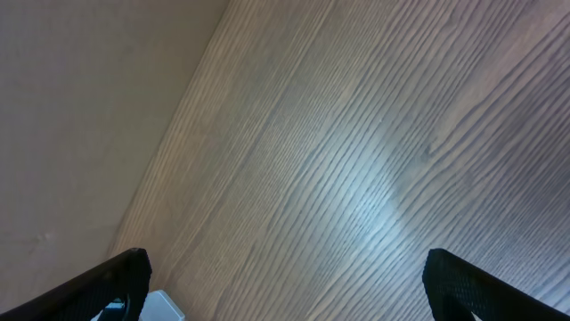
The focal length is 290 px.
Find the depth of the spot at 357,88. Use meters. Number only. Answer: 0.375
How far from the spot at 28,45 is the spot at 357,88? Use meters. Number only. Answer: 0.375
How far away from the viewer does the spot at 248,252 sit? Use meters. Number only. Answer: 0.438
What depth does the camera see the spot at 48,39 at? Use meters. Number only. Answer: 0.314
